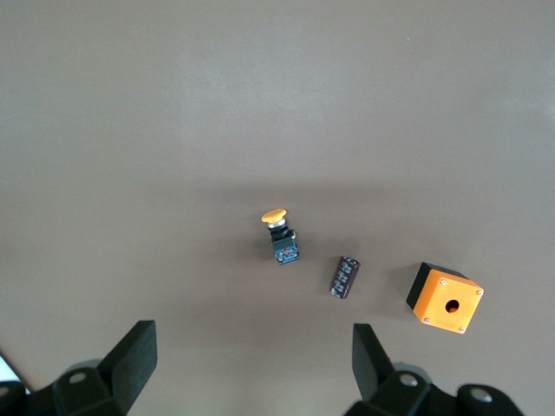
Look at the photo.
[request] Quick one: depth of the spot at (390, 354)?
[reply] 58.2 cm
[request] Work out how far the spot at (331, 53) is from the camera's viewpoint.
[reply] 47.5 cm
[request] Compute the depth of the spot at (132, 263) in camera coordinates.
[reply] 54.3 cm
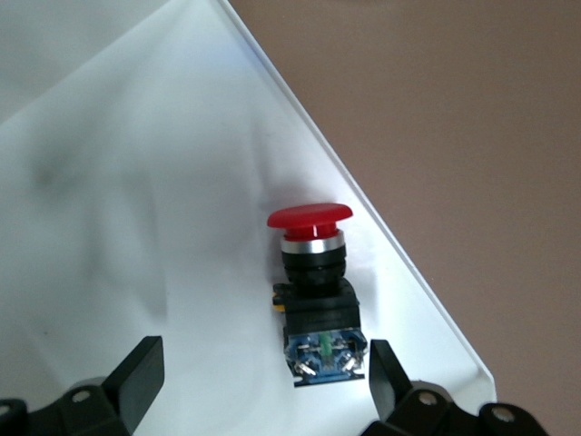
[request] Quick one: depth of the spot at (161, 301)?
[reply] 20.0 cm
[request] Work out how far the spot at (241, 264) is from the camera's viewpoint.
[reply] 20.2 cm
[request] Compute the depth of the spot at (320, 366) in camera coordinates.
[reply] 18.3 cm
